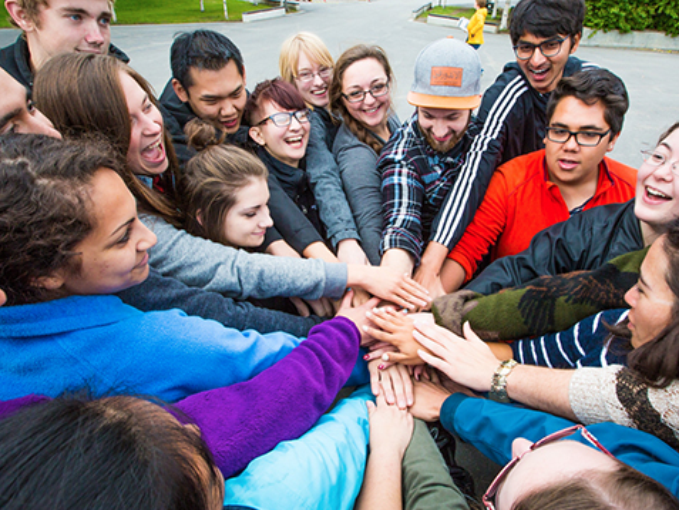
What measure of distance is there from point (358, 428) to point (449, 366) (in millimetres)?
480

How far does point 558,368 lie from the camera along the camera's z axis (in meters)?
1.64

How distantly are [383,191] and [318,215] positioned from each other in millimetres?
478

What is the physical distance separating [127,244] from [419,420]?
1372 mm

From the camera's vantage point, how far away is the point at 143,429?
78 centimetres

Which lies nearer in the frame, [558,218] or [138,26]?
[558,218]

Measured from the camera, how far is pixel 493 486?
3.85 ft

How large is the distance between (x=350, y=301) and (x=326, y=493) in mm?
1100

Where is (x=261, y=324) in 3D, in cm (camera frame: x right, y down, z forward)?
(-35, 31, 180)

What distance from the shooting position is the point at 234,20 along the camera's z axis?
65.6 ft

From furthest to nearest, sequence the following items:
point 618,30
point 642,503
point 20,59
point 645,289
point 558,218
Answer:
point 618,30 → point 20,59 → point 558,218 → point 645,289 → point 642,503

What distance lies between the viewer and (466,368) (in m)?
1.66

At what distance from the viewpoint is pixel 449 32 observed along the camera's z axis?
713 inches

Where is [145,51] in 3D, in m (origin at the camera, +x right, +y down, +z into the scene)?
(-5.32, -5.63, 11.50)

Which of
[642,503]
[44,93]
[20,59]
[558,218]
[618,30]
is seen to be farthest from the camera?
[618,30]

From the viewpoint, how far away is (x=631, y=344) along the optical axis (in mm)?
1362

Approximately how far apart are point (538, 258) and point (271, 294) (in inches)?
54.7

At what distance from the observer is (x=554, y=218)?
2.28 metres

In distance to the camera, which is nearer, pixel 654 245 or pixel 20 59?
pixel 654 245

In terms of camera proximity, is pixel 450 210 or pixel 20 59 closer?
pixel 450 210

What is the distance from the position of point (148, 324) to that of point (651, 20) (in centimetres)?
2075

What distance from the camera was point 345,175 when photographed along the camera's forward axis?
8.43 ft

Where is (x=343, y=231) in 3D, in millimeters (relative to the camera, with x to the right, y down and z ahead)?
(33, -140, 2358)
